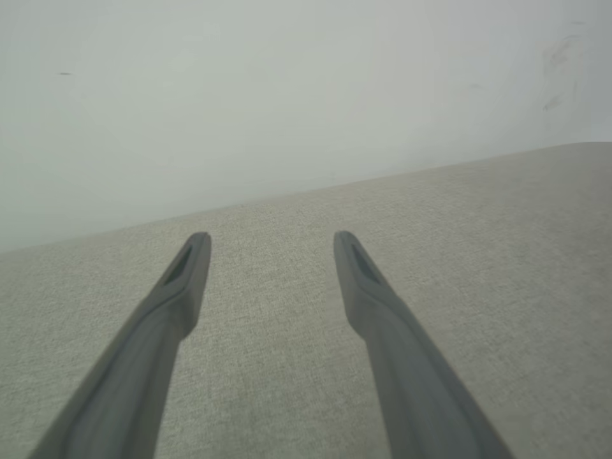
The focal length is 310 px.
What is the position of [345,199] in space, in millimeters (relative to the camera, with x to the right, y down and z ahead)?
(45, -35, 362)

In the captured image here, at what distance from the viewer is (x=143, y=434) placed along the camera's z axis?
0.205 feet

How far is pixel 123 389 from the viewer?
60 millimetres

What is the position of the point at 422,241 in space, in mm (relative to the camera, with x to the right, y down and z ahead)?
(99, 10, 274)

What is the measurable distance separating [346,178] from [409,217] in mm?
292

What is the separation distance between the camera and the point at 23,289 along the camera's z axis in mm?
256

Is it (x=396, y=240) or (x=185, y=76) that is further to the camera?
(x=185, y=76)

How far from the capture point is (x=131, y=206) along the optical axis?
495mm

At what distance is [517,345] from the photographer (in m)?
0.19

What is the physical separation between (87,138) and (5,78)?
11.8 centimetres

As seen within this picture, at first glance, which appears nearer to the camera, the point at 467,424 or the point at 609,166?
the point at 467,424

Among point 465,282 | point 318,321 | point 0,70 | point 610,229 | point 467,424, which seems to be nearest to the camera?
point 467,424

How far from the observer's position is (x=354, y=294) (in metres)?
0.09

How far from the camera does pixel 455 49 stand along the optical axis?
0.53 m

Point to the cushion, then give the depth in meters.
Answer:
(514, 287), 0.225 meters

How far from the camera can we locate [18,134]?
15.69 inches

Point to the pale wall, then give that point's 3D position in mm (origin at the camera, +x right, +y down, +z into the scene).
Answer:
(196, 95), at (-162, -198, 445)

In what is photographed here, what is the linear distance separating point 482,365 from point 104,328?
0.24 meters

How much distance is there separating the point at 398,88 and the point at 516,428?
514mm
